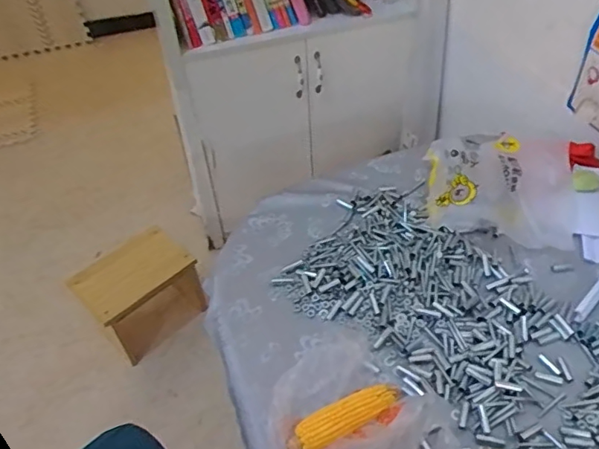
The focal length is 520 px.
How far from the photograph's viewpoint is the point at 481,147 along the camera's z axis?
3.579 feet

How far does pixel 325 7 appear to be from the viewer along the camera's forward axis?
160.1 cm

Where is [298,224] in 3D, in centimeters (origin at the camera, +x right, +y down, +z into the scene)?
(-0.1, 0.1, 103.4)

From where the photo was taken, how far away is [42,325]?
1720 millimetres

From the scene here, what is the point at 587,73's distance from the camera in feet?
3.629

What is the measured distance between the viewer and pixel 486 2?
135.2cm

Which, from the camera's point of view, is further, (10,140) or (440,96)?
(10,140)

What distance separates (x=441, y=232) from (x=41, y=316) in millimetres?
1366

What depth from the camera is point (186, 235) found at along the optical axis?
2.040 meters

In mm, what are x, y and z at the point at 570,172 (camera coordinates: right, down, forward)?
(558, -108, 1045)

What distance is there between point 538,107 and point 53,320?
1.579 m

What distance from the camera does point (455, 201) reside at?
3.112 feet

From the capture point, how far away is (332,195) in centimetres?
107.8

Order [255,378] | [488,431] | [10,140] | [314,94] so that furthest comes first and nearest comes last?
[10,140]
[314,94]
[255,378]
[488,431]

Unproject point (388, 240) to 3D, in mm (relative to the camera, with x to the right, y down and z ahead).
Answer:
(168, 30, 971)

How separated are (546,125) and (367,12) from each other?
67.9 centimetres

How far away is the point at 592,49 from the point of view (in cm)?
107.5

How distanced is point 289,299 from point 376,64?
3.364 feet

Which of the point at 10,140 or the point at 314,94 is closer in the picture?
the point at 314,94

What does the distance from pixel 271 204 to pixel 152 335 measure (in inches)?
34.14

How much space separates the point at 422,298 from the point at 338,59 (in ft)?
3.206

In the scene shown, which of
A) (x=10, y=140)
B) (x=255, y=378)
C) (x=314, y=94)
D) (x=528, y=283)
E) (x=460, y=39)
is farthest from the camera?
(x=10, y=140)

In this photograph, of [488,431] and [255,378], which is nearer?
[488,431]
